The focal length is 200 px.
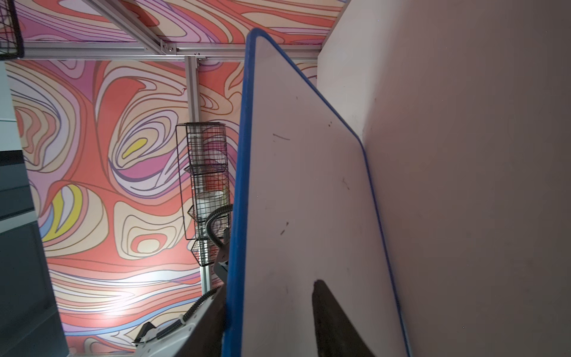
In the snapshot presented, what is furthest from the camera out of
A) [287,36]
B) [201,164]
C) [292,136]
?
[201,164]

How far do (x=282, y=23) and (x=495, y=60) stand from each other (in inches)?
18.49

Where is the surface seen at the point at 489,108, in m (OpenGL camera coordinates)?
(0.132, 0.040, -0.124)

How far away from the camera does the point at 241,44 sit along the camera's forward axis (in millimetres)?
577

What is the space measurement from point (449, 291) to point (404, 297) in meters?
0.060

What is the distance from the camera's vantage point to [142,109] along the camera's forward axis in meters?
0.627

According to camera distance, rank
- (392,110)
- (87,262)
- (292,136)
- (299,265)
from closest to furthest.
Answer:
(299,265)
(292,136)
(392,110)
(87,262)

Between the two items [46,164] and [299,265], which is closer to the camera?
[299,265]

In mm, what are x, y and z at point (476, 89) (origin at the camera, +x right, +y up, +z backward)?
(132, 55, -131)

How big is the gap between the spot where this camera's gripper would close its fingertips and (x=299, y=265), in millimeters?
19

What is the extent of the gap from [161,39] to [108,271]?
0.743 metres

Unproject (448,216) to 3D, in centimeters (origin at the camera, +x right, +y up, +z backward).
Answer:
(13.2, -2.7, -15.3)

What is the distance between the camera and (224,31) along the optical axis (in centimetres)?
52.2

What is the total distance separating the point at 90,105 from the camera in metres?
0.621

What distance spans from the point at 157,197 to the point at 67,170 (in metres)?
0.293

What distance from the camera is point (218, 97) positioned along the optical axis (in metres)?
0.630

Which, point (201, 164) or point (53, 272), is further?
point (53, 272)

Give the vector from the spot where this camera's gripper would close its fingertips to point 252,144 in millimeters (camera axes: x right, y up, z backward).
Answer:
(-13, 67, -9)

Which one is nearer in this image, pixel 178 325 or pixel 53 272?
pixel 178 325

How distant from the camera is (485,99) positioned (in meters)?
0.126

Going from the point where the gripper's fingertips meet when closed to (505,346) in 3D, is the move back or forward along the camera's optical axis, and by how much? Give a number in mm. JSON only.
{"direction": "forward", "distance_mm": 21}

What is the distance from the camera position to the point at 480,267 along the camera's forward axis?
12.9cm

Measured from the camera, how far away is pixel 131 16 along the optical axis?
449 mm

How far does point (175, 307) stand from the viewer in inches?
29.28

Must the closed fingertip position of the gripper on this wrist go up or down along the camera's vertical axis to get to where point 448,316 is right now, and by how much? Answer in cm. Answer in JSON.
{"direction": "down", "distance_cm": 4.8}

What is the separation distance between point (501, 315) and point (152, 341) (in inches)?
19.86

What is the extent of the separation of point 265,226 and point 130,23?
59.5cm
